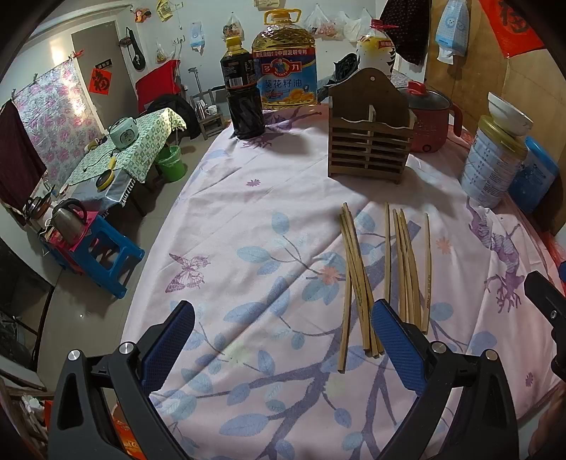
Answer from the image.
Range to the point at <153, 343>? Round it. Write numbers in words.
Seven centimetres

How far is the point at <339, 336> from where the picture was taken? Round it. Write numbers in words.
Twenty-one centimetres

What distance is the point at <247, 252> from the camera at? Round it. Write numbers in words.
Twenty-eight centimetres

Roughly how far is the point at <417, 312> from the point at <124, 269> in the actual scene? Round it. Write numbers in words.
One hundred fifty-eight centimetres

